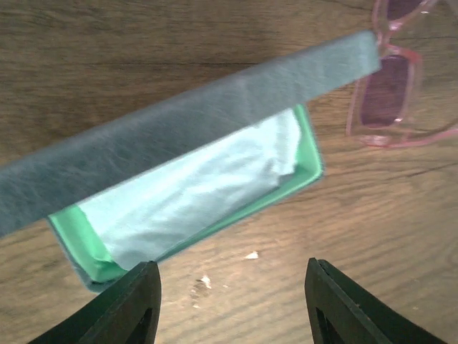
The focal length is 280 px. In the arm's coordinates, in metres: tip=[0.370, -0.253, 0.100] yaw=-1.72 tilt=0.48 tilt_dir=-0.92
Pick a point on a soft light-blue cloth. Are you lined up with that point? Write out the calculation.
Soft light-blue cloth: pixel (154, 211)
Spot straight below the gripper: (187, 219)
Gap right in the image ≈ -0.019 m
Gap up in the image ≈ 0.006 m
Image right, in the arm's axes = (cos(yaw), sin(yaw)) = (cos(-1.72), sin(-1.72)) = (-0.149, -0.989)
Image up, in the arm's axes = (-sin(yaw), cos(yaw)) = (0.989, -0.149)
Move = gap right · image right + gap up · image up = -0.019 · (-0.149, -0.989) + 0.006 · (0.989, -0.149) = (0.009, 0.018) m
New position = tip + move = (0.370, -0.253) + (0.009, 0.018) = (0.379, -0.235) m
Distance to move = √(0.009² + 0.018²) = 0.02012 m
Lined up (within 0.02 m)? 0.02012 ≥ 0.02, so no
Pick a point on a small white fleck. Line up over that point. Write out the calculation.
Small white fleck: pixel (253, 256)
Spot straight below the gripper: (187, 219)
Gap right in the image ≈ 0.048 m
Gap up in the image ≈ -0.034 m
Image right, in the arm's axes = (cos(yaw), sin(yaw)) = (cos(-1.72), sin(-1.72)) = (-0.149, -0.989)
Image up, in the arm's axes = (-sin(yaw), cos(yaw)) = (0.989, -0.149)
Move = gap right · image right + gap up · image up = 0.048 · (-0.149, -0.989) + (-0.034) · (0.989, -0.149) = (-0.041, -0.042) m
New position = tip + move = (0.370, -0.253) + (-0.041, -0.042) = (0.329, -0.295) m
Distance to move = √((-0.041)² + (-0.042)²) = 0.059 m
Lined up already (within 0.02 m)? 0.059 ≥ 0.02, so no
